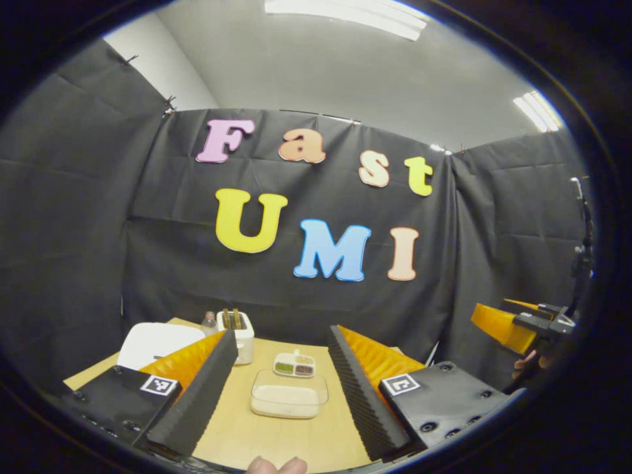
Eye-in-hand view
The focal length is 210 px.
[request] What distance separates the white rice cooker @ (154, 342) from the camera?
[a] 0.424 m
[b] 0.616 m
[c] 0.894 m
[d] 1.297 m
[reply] a
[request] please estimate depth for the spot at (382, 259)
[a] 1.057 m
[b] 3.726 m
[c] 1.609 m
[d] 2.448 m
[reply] a
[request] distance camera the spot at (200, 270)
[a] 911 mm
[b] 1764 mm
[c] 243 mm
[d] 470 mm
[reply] a
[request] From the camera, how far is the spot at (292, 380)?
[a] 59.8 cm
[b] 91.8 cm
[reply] a
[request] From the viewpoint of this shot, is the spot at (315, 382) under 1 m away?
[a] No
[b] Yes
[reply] b
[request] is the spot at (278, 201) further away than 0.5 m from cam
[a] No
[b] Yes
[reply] b
